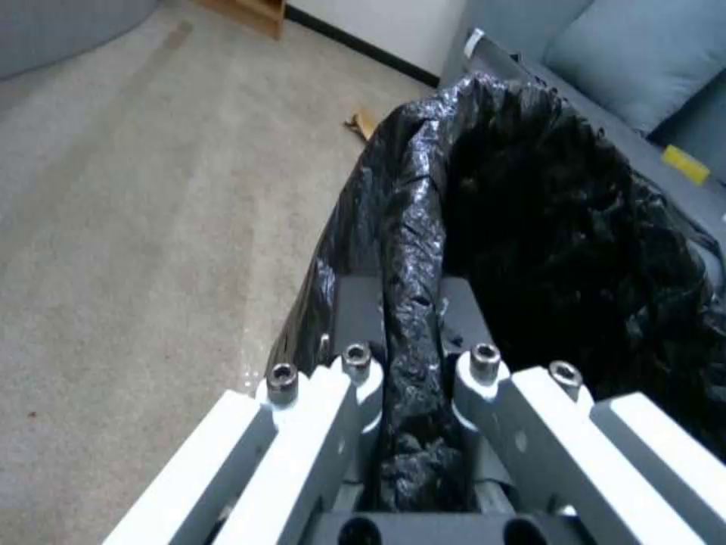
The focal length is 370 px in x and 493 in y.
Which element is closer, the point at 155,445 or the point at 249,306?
the point at 155,445

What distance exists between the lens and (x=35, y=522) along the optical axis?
1.132 ft

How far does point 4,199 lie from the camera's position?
54.5 cm

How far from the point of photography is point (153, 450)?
42.1cm

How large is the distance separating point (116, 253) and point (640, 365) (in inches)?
25.61

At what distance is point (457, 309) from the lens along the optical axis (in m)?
0.10

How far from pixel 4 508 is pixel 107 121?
60.8 cm

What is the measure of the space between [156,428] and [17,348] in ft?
0.59

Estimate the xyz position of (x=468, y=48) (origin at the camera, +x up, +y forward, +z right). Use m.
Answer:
(0.709, 1.570, 0.451)

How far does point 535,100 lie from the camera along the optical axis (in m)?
0.17

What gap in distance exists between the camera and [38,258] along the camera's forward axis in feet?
1.67

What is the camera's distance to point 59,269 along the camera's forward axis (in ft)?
1.68

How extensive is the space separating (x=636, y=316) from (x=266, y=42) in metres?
1.49

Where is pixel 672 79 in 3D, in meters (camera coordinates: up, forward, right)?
(0.486, 1.242, 1.053)

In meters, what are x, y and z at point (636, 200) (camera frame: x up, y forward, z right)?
(0.027, 0.192, 0.144)

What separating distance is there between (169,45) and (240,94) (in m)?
0.25

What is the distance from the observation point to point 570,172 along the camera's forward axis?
0.19 m

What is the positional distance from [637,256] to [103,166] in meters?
0.80

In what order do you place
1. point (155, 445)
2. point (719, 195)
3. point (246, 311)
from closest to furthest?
1. point (155, 445)
2. point (246, 311)
3. point (719, 195)

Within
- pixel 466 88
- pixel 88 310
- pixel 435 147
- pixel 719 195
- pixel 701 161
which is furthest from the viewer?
pixel 701 161

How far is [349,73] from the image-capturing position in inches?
62.02

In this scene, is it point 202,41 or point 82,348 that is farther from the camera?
point 202,41

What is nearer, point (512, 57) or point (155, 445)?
point (155, 445)
